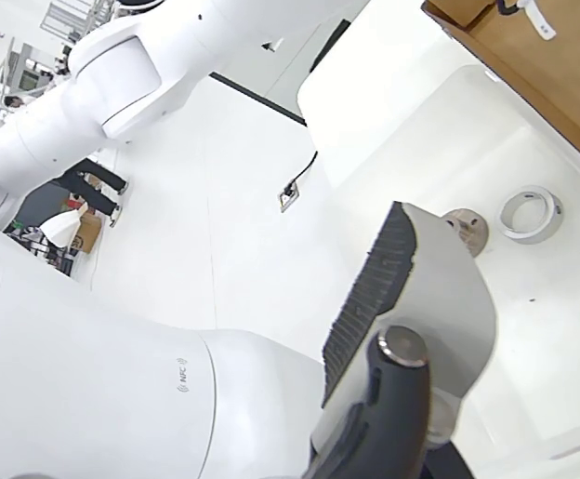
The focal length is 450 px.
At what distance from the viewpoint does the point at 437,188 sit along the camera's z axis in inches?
21.33

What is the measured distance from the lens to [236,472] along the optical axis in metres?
0.449

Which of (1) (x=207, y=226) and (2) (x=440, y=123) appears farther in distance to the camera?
(1) (x=207, y=226)

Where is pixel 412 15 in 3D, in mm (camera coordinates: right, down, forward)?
(169, -319, 676)

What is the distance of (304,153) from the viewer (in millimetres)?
2266

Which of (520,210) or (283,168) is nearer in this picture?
(520,210)

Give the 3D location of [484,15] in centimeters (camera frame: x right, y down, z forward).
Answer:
(21.9, -25.8, 56.1)

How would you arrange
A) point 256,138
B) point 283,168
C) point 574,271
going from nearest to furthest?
point 574,271, point 283,168, point 256,138

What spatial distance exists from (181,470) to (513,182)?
419 millimetres

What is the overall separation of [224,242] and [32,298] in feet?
7.468

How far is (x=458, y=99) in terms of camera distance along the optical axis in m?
0.527

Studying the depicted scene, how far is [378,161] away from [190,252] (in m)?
2.573

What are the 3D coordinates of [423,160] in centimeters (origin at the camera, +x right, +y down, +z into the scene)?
(14.8, -9.3, 57.2)

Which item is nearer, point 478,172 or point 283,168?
point 478,172

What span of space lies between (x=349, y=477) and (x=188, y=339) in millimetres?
474

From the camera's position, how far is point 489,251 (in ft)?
1.544

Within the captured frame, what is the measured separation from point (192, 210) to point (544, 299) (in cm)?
300.8

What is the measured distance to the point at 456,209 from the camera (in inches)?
19.84

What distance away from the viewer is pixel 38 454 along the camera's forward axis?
338mm

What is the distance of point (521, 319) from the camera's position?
426 millimetres

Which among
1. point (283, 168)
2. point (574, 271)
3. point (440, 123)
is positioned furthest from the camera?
point (283, 168)

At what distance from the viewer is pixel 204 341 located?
0.529 metres

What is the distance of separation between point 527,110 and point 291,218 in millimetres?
1738
